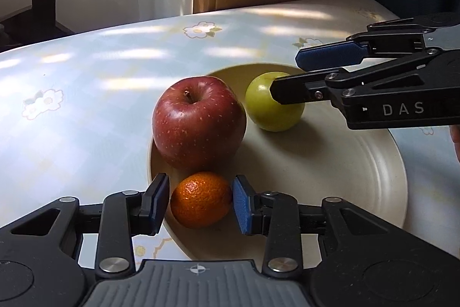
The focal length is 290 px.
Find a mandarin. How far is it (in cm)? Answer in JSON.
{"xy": [201, 200], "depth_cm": 14.5}
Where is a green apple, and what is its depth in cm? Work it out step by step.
Pixel: (269, 114)
Edges: (258, 75), (286, 130)
Apparent size = √((286 − 258)² + (130 − 75)²) = 62 px
Real size ≈ 4.8 cm
Depth = focal length × real size / apparent size = 290 × 4.8 / 62 = 22.5 cm
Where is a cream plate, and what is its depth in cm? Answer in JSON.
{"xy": [338, 171], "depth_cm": 20.9}
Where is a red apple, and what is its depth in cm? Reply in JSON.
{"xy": [199, 126], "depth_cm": 16.5}
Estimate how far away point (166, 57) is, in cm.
30.5
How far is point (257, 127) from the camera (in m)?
0.237
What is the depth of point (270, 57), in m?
0.312
